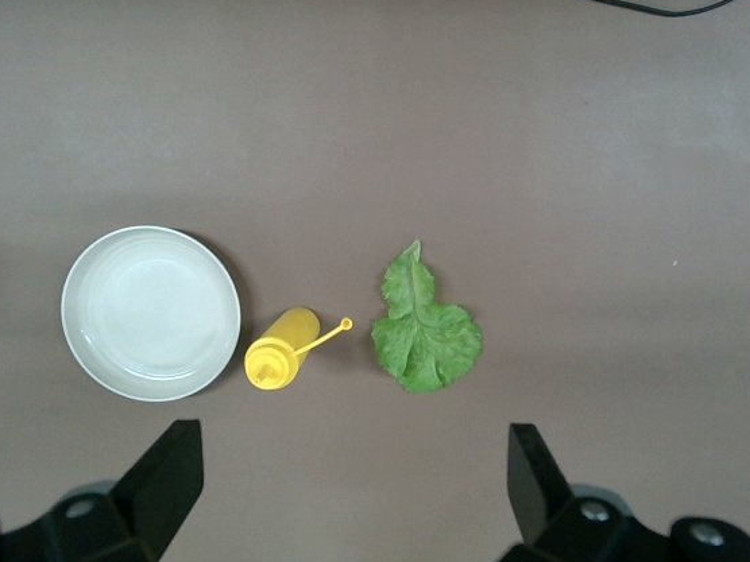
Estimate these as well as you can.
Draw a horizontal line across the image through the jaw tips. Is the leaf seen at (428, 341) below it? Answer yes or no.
No.
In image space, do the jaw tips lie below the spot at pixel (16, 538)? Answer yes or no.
No.
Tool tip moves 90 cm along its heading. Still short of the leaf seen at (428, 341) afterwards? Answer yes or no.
No
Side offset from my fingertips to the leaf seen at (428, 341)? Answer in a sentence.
The lateral move that lines the hand up with the leaf seen at (428, 341) is 5.3 cm right.
